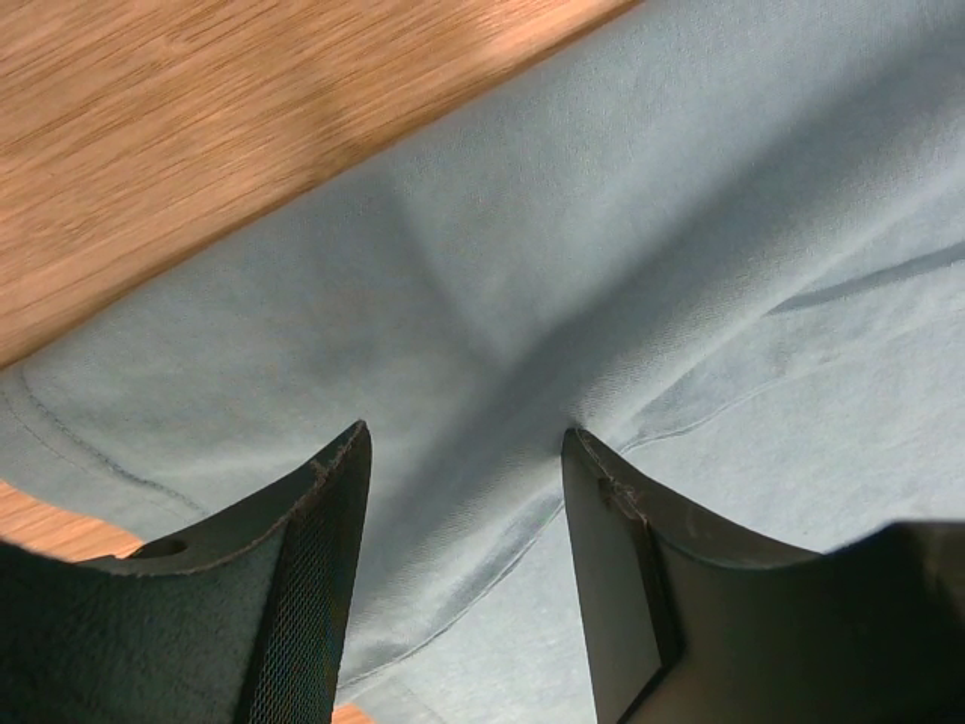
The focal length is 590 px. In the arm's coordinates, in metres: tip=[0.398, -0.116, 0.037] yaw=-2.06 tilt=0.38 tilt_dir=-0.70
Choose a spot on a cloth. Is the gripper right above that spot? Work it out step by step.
Cloth: pixel (634, 227)
Spot straight below the gripper: (464, 389)
Offset right in the picture ~ 0.043 m
Offset up in the picture ~ 0.047 m
Picture right, in the arm's axes = (cos(yaw), sin(yaw)) = (cos(-2.06), sin(-2.06)) = (-0.470, -0.883)
Picture up, in the arm's axes = (-sin(yaw), cos(yaw)) = (0.883, -0.470)
Move = offset right * picture right + offset up * picture up = 0.043 * (-0.470, -0.883) + 0.047 * (0.883, -0.470) = (0.021, -0.060) m
New position = tip + move = (0.398, -0.116) + (0.021, -0.060) = (0.419, -0.176) m
Distance to move = sqrt(0.021**2 + (-0.060)**2) = 0.064 m
Lined up (within 0.02 m)? 0.064 >= 0.02, so no
